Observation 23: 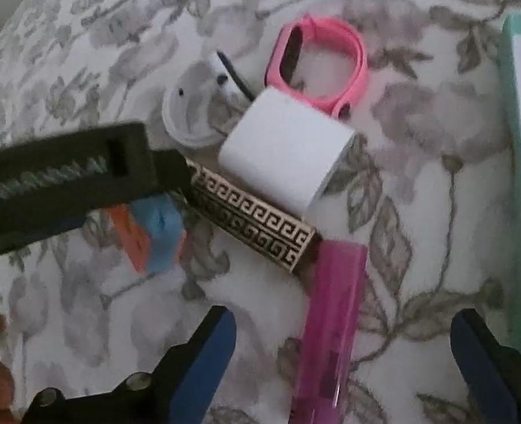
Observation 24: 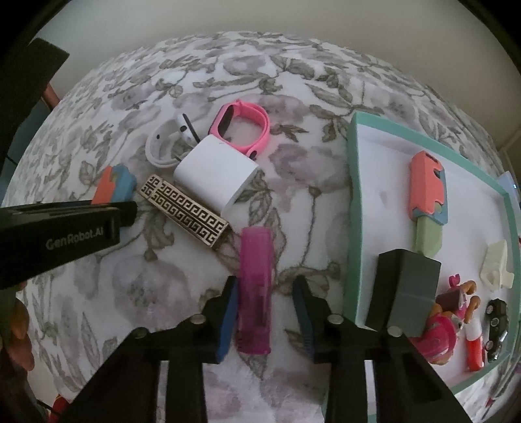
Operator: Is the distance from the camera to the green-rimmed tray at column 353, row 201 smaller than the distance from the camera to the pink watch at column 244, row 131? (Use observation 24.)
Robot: Yep.
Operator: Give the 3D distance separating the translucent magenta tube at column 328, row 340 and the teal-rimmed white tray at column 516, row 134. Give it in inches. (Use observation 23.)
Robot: 4.3 inches.
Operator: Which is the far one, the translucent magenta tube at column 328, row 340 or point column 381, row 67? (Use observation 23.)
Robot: Point column 381, row 67.
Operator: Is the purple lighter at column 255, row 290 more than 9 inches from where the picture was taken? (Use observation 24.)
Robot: Nope.
